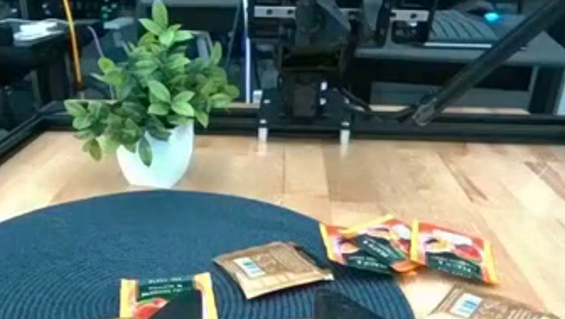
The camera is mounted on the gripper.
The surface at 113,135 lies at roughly 51.5 cm from the camera.
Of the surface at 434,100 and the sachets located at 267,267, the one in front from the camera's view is the sachets located at 267,267.
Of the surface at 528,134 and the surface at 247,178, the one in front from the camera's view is the surface at 247,178.
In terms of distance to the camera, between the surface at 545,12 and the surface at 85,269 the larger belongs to the surface at 545,12.
